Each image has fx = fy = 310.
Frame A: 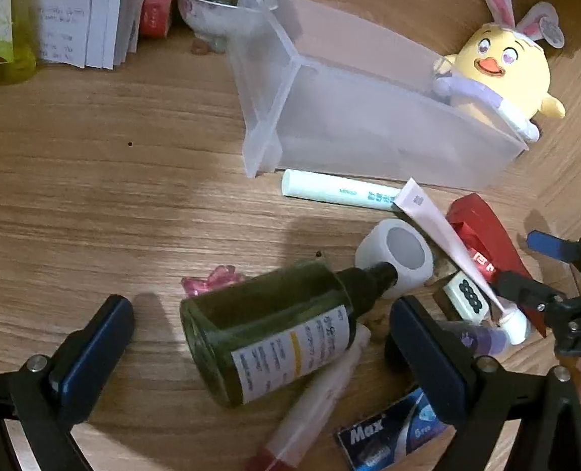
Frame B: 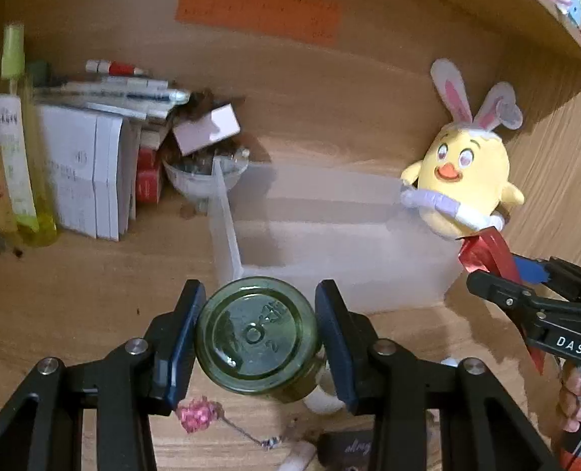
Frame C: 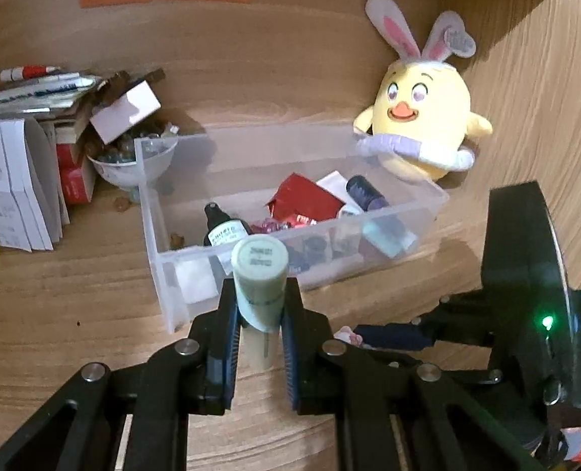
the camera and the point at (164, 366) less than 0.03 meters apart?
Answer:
no
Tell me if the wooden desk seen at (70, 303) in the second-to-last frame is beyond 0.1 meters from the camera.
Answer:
yes
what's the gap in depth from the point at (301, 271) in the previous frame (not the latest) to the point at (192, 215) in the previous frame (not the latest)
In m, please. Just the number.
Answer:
0.133
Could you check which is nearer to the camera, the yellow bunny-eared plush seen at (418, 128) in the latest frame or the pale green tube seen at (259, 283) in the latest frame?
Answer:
pale green tube
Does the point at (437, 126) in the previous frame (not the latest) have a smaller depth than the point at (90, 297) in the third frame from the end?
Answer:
no
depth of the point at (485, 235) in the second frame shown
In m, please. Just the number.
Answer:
0.197
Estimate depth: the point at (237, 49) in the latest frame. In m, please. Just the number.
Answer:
0.329
